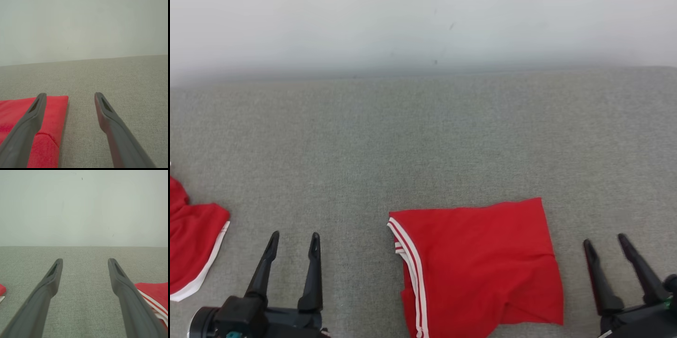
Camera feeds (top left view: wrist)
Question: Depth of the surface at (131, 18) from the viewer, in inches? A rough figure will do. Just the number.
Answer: 18

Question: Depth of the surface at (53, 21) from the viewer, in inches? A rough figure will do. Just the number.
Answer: 19

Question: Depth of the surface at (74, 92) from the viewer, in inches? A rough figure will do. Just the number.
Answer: 10

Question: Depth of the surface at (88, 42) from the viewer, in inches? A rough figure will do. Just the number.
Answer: 21

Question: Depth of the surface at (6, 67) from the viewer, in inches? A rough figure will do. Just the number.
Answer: 17

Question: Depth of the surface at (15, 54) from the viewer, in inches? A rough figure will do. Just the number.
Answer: 23

